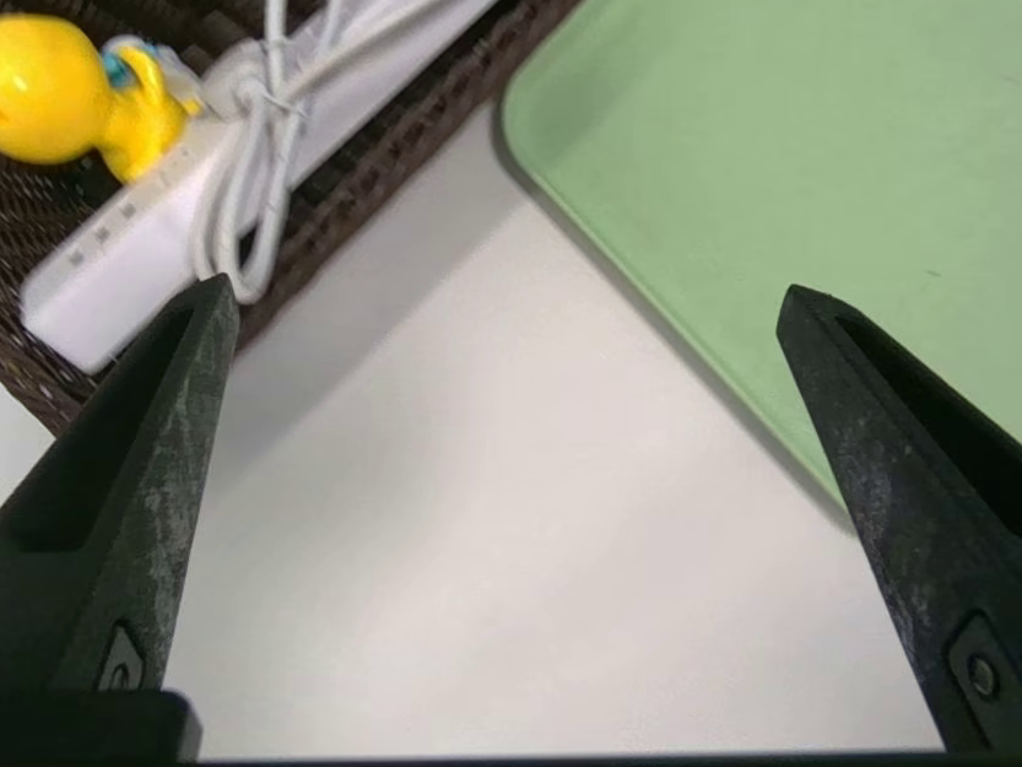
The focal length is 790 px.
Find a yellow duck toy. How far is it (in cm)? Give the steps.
Location: (22, 69)
Edges: (35, 162), (84, 33)
Apparent span = √((84 − 35)² + (162 − 33)²) = 138 px
True span ≈ 5.4 cm
Distance from the camera = focal length × true span / apparent span = 790 × 5.4 / 138 = 30.9 cm
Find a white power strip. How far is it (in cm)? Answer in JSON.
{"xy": [120, 268], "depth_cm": 29.8}
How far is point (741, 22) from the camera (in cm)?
33.1
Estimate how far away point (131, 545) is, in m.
0.080
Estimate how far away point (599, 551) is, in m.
0.344
